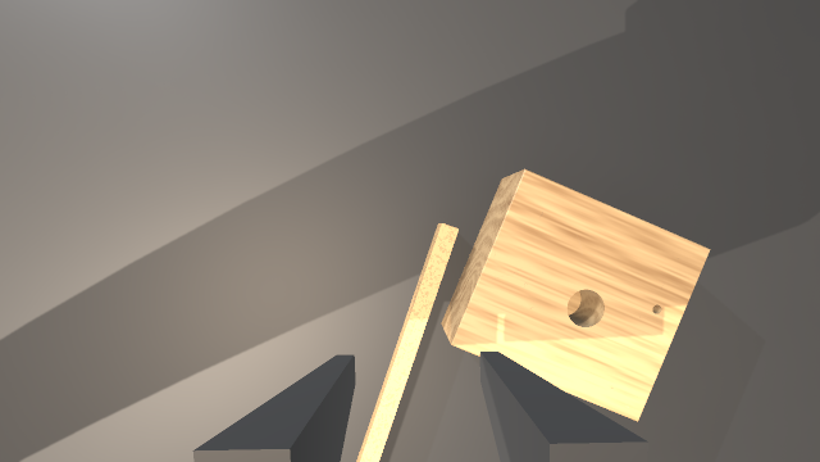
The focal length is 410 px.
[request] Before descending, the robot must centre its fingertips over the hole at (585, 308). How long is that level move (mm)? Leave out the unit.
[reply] 77
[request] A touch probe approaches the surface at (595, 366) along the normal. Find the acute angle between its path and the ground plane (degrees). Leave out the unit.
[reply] 90
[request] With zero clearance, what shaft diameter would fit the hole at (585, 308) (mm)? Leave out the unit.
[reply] 17
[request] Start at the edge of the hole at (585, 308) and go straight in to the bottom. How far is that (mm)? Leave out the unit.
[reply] 23
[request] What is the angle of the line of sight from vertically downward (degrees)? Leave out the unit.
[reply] 2
